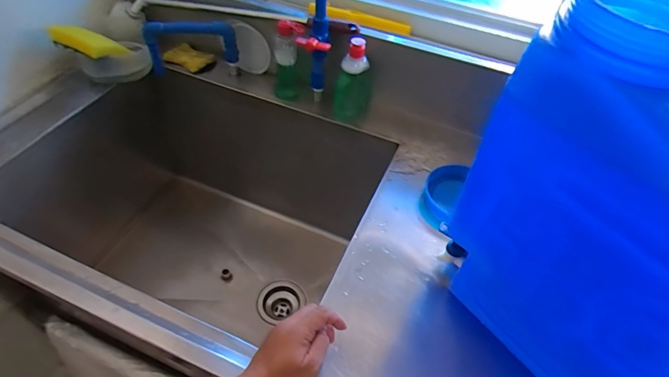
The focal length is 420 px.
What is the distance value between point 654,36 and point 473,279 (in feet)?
1.042

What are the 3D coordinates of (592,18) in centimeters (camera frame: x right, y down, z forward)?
(19.7, -12.9, 32.1)

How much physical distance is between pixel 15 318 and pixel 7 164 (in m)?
0.399

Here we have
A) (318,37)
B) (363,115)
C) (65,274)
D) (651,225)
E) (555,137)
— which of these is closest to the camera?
(651,225)

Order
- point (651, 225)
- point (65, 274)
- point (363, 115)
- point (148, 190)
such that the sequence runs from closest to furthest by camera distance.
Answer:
point (651, 225) < point (65, 274) < point (363, 115) < point (148, 190)

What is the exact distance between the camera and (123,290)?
1.841 feet

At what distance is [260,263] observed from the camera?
1.084 metres

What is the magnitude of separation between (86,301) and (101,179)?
47.4 centimetres

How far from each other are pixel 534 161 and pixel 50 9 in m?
0.953

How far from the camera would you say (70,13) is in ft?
3.022

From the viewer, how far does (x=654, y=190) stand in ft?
1.017

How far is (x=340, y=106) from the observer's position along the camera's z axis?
80.7 cm

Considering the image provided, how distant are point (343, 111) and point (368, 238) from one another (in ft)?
0.943

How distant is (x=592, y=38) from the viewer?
0.324 m

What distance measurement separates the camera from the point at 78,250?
96.7 cm

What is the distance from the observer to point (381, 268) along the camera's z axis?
0.626 meters

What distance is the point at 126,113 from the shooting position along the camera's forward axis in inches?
35.84

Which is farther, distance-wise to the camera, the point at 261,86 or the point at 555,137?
the point at 261,86

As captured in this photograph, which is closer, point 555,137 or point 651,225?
point 651,225

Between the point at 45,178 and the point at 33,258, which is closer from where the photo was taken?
the point at 33,258

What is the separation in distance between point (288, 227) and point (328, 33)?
1.709ft

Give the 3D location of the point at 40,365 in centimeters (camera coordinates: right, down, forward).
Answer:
(-70.2, 42.5, 99.3)

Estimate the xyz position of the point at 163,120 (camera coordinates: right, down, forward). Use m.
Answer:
(-0.415, -0.164, 1.014)
